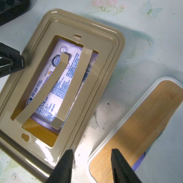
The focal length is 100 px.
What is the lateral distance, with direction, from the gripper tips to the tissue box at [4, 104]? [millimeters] 147 millimeters to the left
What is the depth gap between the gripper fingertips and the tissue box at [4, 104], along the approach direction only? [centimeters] 8.8 centimeters
